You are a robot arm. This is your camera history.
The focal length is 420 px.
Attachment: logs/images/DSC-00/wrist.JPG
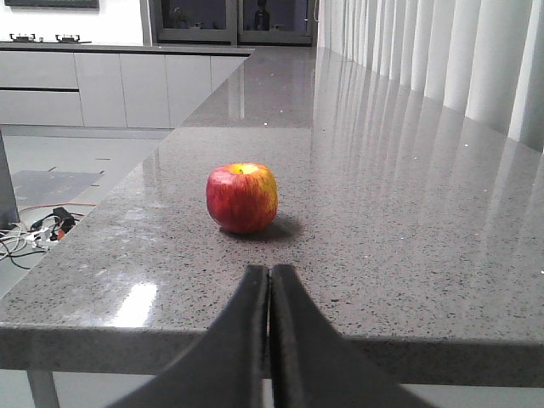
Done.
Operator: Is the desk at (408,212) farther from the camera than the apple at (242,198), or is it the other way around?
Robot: desk
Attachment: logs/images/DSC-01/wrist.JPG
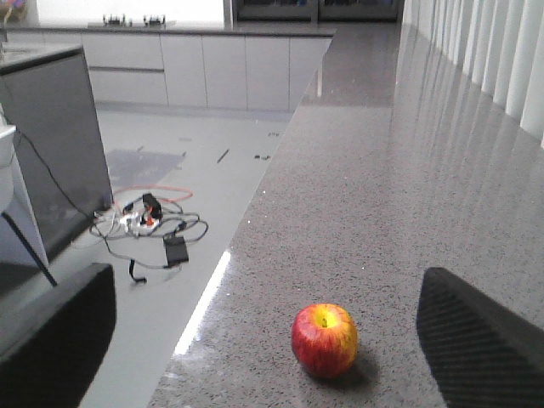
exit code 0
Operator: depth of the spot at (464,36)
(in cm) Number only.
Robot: 200.2
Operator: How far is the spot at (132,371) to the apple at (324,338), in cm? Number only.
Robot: 129.1
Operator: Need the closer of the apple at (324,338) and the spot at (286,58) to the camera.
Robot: apple at (324,338)
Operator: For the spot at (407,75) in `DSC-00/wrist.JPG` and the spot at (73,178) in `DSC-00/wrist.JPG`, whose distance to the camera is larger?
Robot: spot at (73,178) in `DSC-00/wrist.JPG`
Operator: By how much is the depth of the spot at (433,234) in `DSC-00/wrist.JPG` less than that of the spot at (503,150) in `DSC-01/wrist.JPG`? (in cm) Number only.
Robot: 61.9
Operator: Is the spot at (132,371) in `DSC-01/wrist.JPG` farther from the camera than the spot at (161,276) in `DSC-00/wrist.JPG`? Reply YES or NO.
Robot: YES
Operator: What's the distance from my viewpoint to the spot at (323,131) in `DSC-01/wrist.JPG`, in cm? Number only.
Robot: 120.6
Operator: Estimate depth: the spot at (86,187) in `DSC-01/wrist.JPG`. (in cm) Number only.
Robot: 231.5
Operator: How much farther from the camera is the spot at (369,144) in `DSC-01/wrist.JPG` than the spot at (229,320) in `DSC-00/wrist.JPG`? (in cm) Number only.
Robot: 101.0
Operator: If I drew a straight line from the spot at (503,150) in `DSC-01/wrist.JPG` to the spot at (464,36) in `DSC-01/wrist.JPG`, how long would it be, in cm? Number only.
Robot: 119.0
